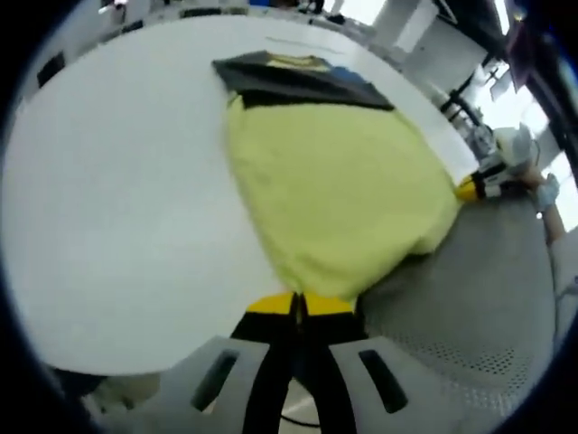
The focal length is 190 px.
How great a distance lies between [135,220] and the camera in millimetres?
107

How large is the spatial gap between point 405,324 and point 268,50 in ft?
1.704

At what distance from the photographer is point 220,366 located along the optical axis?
48 millimetres

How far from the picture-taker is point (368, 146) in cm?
21.3

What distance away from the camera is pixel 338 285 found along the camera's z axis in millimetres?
128

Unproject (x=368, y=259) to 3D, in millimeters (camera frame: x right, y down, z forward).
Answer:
(55, 36, 139)

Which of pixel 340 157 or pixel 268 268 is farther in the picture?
pixel 340 157

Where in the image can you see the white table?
(116,207)

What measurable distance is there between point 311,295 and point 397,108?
0.427 meters

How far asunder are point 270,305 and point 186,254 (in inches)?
2.58

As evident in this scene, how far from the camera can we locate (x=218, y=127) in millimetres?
166

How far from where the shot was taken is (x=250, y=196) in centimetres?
14.0

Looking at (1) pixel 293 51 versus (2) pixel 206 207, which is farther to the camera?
(1) pixel 293 51

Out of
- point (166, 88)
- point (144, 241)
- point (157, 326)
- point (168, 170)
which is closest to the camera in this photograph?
point (157, 326)

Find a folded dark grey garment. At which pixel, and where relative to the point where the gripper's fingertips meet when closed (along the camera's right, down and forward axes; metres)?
[289,77], offset (-0.008, -0.252, 0.111)

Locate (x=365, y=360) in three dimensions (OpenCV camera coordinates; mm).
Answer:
(27, 59, 56)

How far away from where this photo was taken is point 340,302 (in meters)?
0.096

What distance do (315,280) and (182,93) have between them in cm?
25.5

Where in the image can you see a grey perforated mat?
(470,299)

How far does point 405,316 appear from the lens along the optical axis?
14.0 cm

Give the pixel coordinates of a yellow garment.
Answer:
(344,190)
